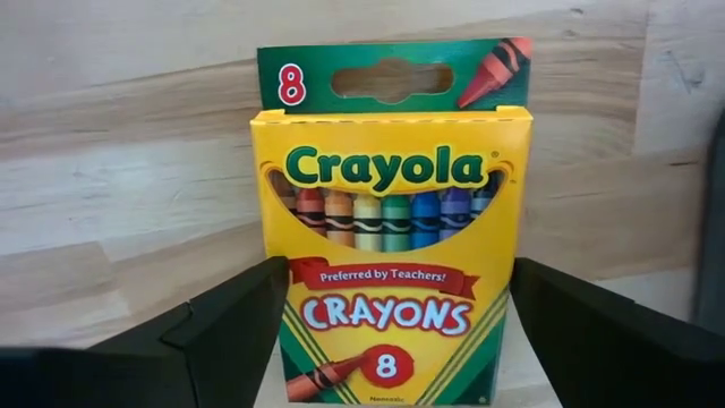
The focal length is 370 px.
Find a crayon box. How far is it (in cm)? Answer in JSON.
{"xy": [391, 171], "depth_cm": 9.5}
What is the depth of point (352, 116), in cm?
9.6
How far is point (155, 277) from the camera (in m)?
0.12
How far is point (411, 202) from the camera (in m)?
0.10
